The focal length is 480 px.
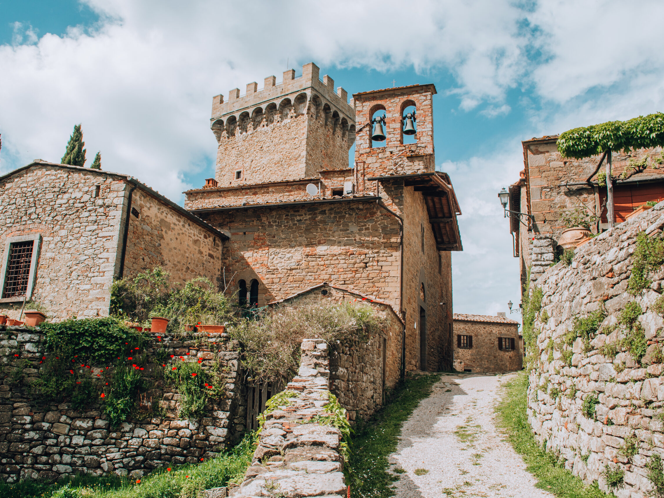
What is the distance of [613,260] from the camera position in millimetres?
5370

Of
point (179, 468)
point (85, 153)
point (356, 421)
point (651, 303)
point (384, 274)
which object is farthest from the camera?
point (85, 153)

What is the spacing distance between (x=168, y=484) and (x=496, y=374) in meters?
10.3

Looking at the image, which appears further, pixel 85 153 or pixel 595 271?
pixel 85 153

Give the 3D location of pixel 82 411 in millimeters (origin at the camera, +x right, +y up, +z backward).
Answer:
(-4077, -2651, -7707)

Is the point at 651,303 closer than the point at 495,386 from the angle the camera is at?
Yes

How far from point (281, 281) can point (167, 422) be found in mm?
6988

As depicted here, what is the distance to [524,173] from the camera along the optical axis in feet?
42.1

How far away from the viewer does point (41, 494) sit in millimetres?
7026

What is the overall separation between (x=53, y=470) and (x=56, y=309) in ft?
14.2

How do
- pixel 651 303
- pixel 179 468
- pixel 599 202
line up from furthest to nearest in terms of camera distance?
pixel 599 202 > pixel 179 468 > pixel 651 303

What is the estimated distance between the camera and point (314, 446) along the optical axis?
4.68m

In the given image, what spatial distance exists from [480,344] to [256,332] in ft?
71.4

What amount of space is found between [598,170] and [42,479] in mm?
11980

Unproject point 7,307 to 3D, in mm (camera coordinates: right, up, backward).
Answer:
(-7728, -1390, -11175)

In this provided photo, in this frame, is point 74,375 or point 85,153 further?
point 85,153

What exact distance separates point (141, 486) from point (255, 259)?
8.56 m

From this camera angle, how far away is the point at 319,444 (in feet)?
15.3

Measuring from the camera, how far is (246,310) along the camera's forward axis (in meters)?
11.8

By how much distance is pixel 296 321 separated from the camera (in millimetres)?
8554

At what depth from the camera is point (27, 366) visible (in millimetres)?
7876

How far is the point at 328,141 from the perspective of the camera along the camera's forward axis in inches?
1034

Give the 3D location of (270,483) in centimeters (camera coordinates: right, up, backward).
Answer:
(-48, -181, -368)
